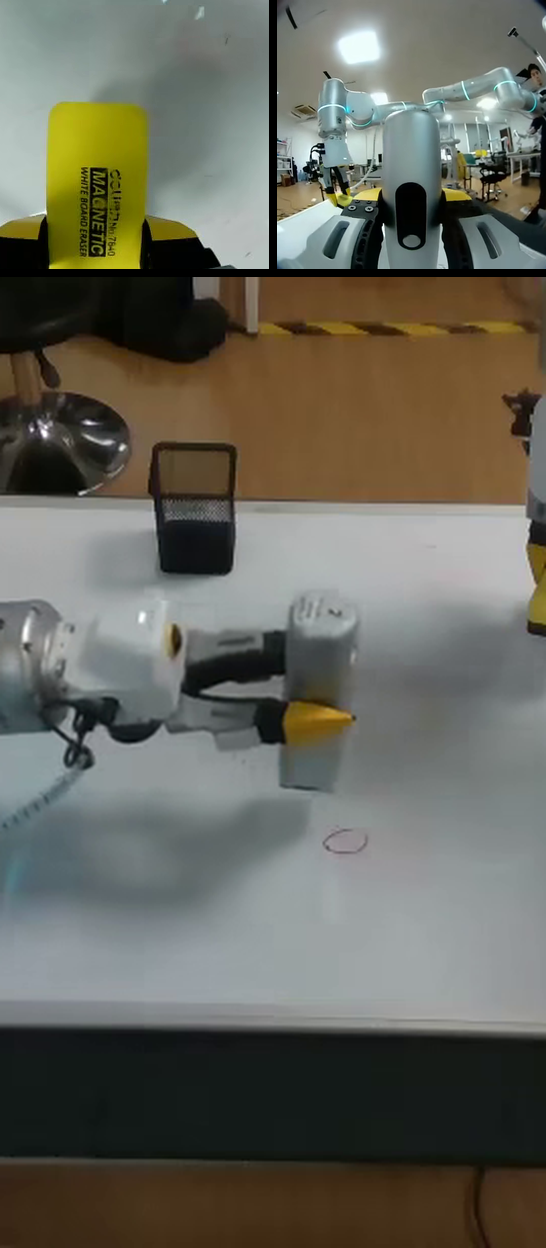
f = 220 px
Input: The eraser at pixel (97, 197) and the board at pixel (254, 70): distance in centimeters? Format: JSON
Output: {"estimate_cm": 20.2}
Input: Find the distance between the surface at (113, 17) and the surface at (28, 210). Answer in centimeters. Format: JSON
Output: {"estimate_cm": 19.7}
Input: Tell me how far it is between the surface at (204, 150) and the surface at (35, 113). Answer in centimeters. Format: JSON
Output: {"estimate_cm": 15.1}
